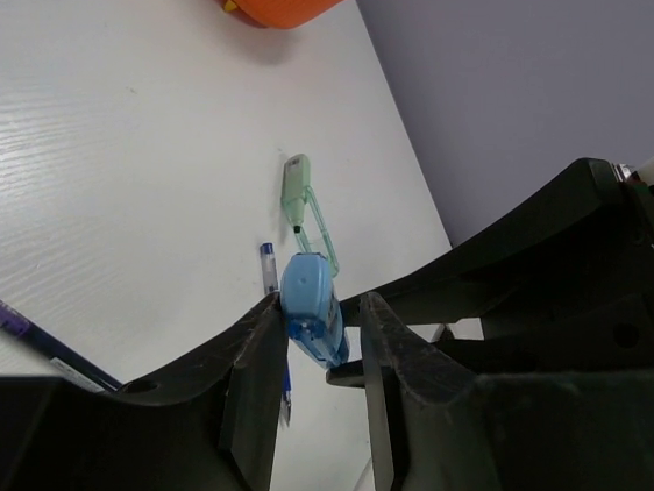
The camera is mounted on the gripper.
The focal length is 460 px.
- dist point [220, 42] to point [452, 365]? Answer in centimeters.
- 36.7 cm
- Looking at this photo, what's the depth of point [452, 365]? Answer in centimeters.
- 8.4 cm
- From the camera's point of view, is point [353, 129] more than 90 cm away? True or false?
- false
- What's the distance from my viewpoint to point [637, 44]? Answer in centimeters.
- 55.0 cm
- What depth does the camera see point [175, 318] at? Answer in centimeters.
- 28.3 cm
